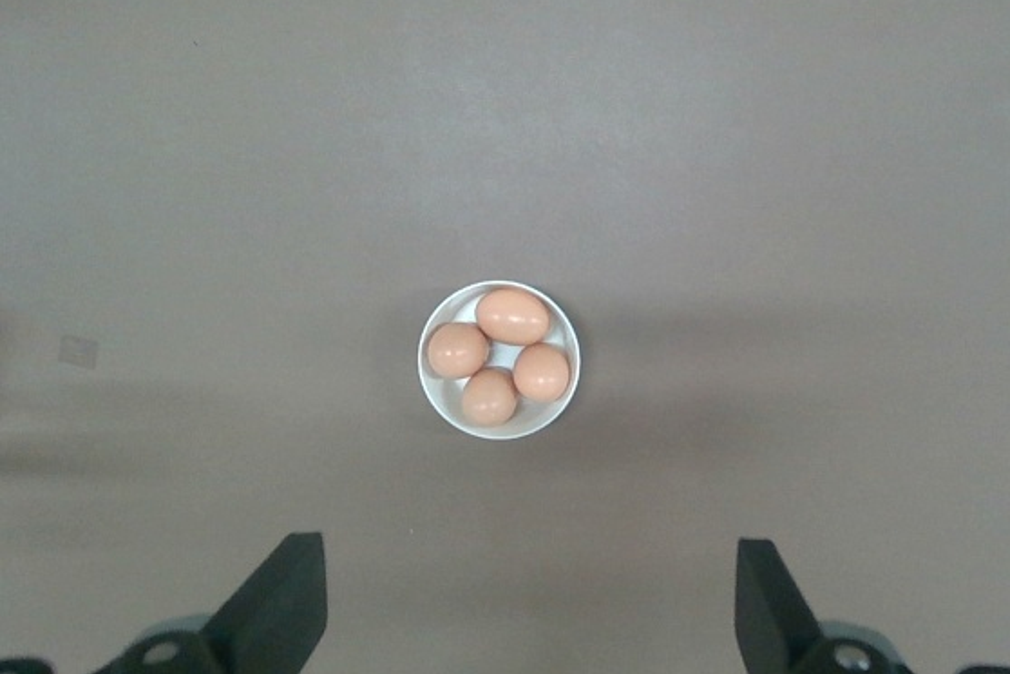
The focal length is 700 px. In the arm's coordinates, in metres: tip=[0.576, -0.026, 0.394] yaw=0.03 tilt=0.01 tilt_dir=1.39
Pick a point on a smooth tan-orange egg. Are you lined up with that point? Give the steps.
Smooth tan-orange egg: at (457, 350)
Where the gripper would land: (563, 329)
Error right in the picture ~ -0.077 m
Error up in the picture ~ -0.012 m
Picture right, in the arm's axes = (cos(yaw), sin(yaw)) = (cos(0.03), sin(0.03)) = (1.000, 0.030)
Picture up, in the arm's axes = (-sin(yaw), cos(yaw)) = (-0.030, 1.000)
Move = error right * picture right + error up * picture up = -0.077 * (1.000, 0.030) + (-0.012) * (-0.030, 1.000) = (-0.077, -0.014) m
Goal = tip + move = (0.576, -0.026) + (-0.077, -0.014) = (0.499, -0.040) m
Distance to move = sqrt((-0.077)**2 + (-0.014)**2) = 0.078 m
Lined up (within 0.02 m)? 0.078 >= 0.02, so no
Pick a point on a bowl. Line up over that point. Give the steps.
Bowl: at (533, 415)
Where the gripper would land: (563, 329)
Error right in the picture ~ -0.024 m
Error up in the picture ~ -0.066 m
Picture right, in the arm's axes = (cos(yaw), sin(yaw)) = (cos(0.03), sin(0.03)) = (1.000, 0.030)
Picture up, in the arm's axes = (-sin(yaw), cos(yaw)) = (-0.030, 1.000)
Move = error right * picture right + error up * picture up = -0.024 * (1.000, 0.030) + (-0.066) * (-0.030, 1.000) = (-0.022, -0.067) m
Goal = tip + move = (0.576, -0.026) + (-0.022, -0.067) = (0.554, -0.093) m
Distance to move = sqrt((-0.022)**2 + (-0.067)**2) = 0.071 m
Already lined up (within 0.02 m)? 0.071 >= 0.02, so no
